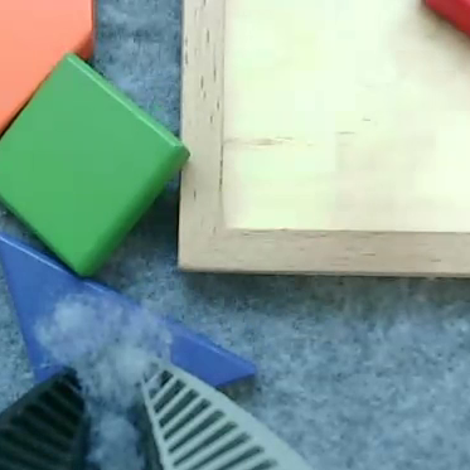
Q1. Would rotating the camera to the left push the blue triangle seen at [40, 281] further from the centre of view?
A1. no

Q2. Which direction, right or left, would you tug the green square seen at [80, 165] to get it nearer the middle of the image?
A2. right

Q3. If pixel rows were numbered from the bottom of the photo upward, which of the green square seen at [80, 165] or the blue triangle seen at [40, 281] would sit on a lower-numbered row?
A3. the blue triangle

Q4. Which side edge of the frame is the green square seen at [80, 165] farthest from: left or right?
A4. right

